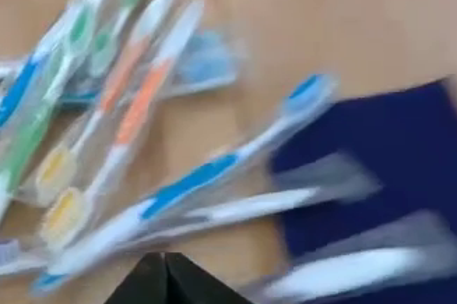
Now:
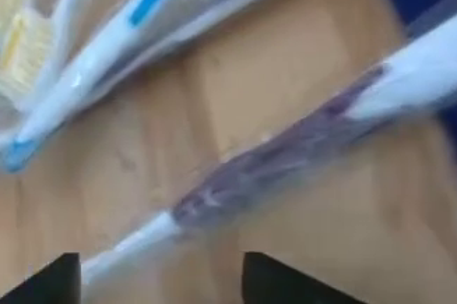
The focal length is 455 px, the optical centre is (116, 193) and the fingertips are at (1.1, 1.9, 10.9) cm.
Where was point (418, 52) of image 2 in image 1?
[308, 270]
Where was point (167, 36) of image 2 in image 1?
[157, 232]
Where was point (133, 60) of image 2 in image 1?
[135, 240]
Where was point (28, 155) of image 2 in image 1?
[56, 285]
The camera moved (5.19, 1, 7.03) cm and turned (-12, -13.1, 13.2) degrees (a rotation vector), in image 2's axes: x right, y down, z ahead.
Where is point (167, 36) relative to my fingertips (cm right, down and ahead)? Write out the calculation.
Same point in image 1: (157, 232)
Lens distortion: small
Without the rotation = (157, 232) rotated by (12, 13.1, -13.2) degrees = (263, 113)
Disparity in x = 263 - 167 = 96 px
Pixels from centre = 263 - 116 = 147 px
Depth = (focal length · move right - pixels from centre · move ahead) / disparity = (455 · 5.19 - 147 · 7.03) / 96 = (2361.45 - 1033.41) / 96 = 1328.04 / 96 = 13.8 cm
Right of the camera = (x - centre x) · depth / focal length = (167 - 116) · 13.8 / 455 = 1.5 cm
Down from the camera = (y - centre y) · depth / focal length = (36 - 193) · 13.8 / 455 = -4.8 cm
From the fingertips = (right, down, depth) - fingertips = (1.5, -4.8, 13.8) - (1.1, 1.9, 10.9) = (0.4, -6.7, 2.9) cm
Is that point where the fingertips would close? no
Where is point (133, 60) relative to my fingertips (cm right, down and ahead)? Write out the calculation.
Same point in image 1: (135, 240)
Lens distortion: small
Without the rotation = (135, 240) rotated by (12, 13.1, -13.2) degrees = (241, 127)
Disparity in x = 241 - 133 = 108 px
Pixels from centre = 241 - 116 = 125 px
Depth = (focal length · move right - pixels from centre · move ahead) / disparity = (455 · 5.19 - 125 · 7.03) / 108 = (2361.45 - 878.75) / 108 = 1482.7 / 108 = 13.7 cm
Right of the camera = (x - centre x) · depth / focal length = (133 - 116) · 13.7 / 455 = 0.5 cm
Down from the camera = (y - centre y) · depth / focal length = (60 - 193) · 13.7 / 455 = -4.0 cm
From the fingertips = (right, down, depth) - fingertips = (0.5, -4.0, 13.7) - (1.1, 1.9, 10.9) = (-0.6, -5.9, 2.8) cm
Is that point where the fingertips would close? no
